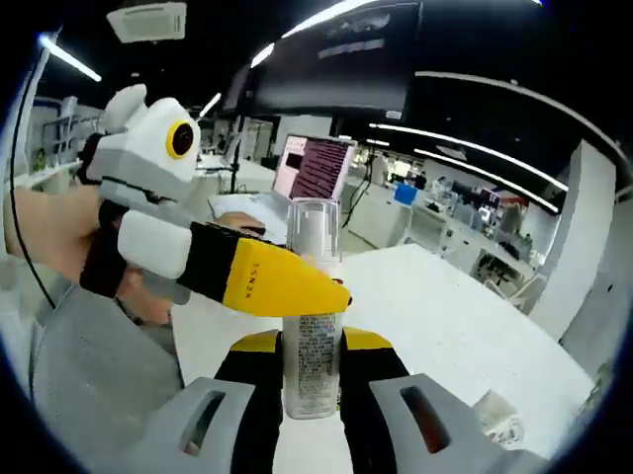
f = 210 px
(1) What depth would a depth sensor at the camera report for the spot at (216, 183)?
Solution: 1.567m.
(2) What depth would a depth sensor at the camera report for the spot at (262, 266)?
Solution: 0.071m.
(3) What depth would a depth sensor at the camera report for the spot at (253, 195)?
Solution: 0.730m.
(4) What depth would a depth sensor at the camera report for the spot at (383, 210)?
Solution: 2.674m.
